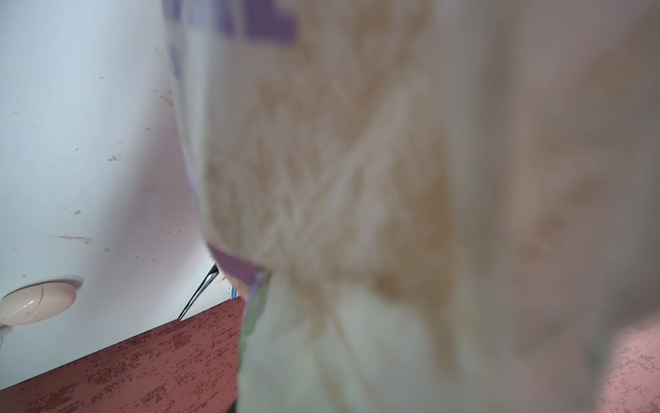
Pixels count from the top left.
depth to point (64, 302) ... 24.5 cm
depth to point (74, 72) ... 13.0 cm
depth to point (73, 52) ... 12.4 cm
